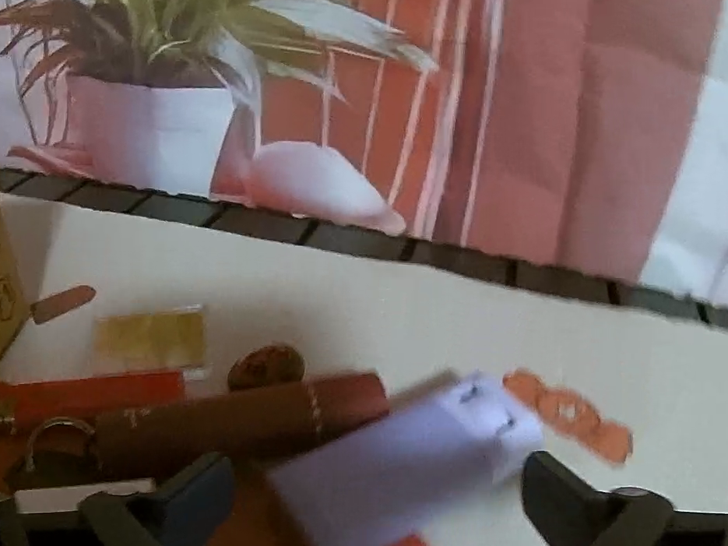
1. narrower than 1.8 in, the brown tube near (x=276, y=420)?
yes
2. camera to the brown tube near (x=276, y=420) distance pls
Estimated at 188 mm.
